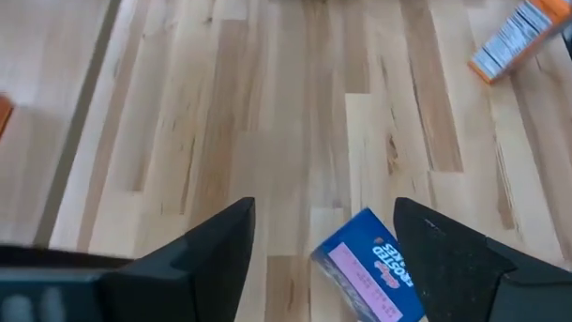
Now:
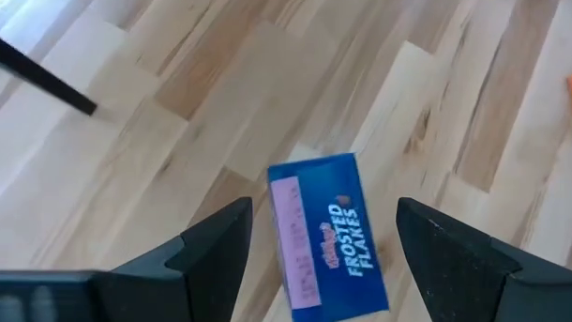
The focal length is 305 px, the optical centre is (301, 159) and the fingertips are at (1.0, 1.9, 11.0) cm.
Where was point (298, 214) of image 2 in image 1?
[357, 265]
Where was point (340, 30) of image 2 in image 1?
[297, 109]
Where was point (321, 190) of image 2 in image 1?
[361, 242]
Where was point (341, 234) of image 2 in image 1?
[389, 263]
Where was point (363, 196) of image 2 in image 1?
[388, 231]
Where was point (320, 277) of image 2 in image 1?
[392, 298]
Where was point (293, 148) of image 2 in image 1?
[311, 214]
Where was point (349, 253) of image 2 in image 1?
[401, 272]
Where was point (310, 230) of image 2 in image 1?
[370, 271]
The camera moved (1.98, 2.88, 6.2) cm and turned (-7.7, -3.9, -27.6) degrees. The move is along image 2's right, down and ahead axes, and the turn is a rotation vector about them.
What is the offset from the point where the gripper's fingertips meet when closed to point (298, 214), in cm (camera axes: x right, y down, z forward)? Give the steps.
Same point in image 1: (357, 265)
Lens distortion: small
With the camera's turn undone = (357, 265) rotated by (7.7, 3.9, 27.6) degrees = (331, 241)
Disparity in x = 331 - 298 = 33 px
Pixels from centre = 331 - 301 = 30 px
Depth = (focal length * move right - pixels from centre * move ahead) / disparity = (305 * 1.98 - 30 * 6.2) / 33 = (603.9 - 186) / 33 = 417.9 / 33 = 12.7 cm
Right of the camera = (x - centre x) * depth / focal length = (298 - 301) * 12.7 / 305 = -0.1 cm
Down from the camera = (y - centre y) * depth / focal length = (214 - 159) * 12.7 / 305 = 2.3 cm
From the fingertips = (right, down, depth) - fingertips = (-0.1, 2.3, 12.7) - (1.0, 1.9, 11.0) = (-1.1, 0.4, 1.7) cm
Is that point where the fingertips would close? no
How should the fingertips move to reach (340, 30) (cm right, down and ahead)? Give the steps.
Same point in image 1: (297, 109)
Lens distortion: small
With the camera's turn undone = (297, 109) rotated by (7.7, 3.9, 27.6) degrees = (352, 76)
Disparity in y = 76 - 30 = 46 px
Pixels from centre = 76 - 159 = -83 px
Depth = (focal length * move down - pixels from centre * move ahead) / disparity = (305 * 2.88 - (-83) * 6.2) / 46 = (878.4 - (-514.6)) / 46 = 1393 / 46 = 30.3 cm
Right of the camera = (x - centre x) * depth / focal length = (340 - 301) * 30.3 / 305 = 3.9 cm
Down from the camera = (y - centre y) * depth / focal length = (30 - 159) * 30.3 / 305 = -12.8 cm
From the fingertips = (right, down, depth) - fingertips = (3.9, -12.8, 30.3) - (1.0, 1.9, 11.0) = (2.9, -14.7, 19.3) cm
Is that point where the fingertips would close? no
